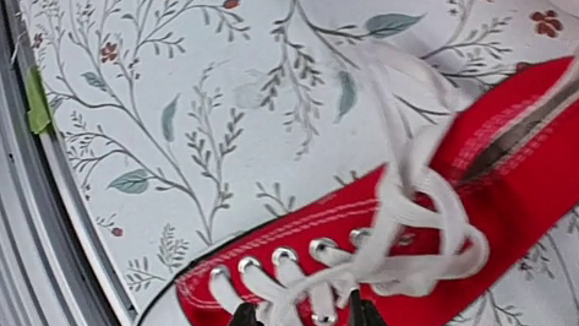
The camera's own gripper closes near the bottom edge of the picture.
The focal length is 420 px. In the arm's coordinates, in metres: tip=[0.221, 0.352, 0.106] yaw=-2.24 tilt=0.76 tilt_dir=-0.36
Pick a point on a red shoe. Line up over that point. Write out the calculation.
Red shoe: at (515, 161)
Where the gripper would land: (347, 283)
Gap right in the picture ~ 0.067 m
Gap up in the picture ~ 0.040 m
Picture right, in the arm's axes = (cos(yaw), sin(yaw)) = (cos(-2.24), sin(-2.24)) = (-0.620, -0.784)
Picture up, in the arm's axes = (-sin(yaw), cos(yaw)) = (0.784, -0.620)
Move = gap right * picture right + gap up * picture up = 0.067 * (-0.620, -0.784) + 0.040 * (0.784, -0.620) = (-0.010, -0.077) m
Target = tip + move = (0.221, 0.352) + (-0.010, -0.077) = (0.211, 0.275) m
Length of the move = sqrt((-0.010)**2 + (-0.077)**2) = 0.078 m
Lined up before the move (within 0.02 m)? 0.078 >= 0.02, so no
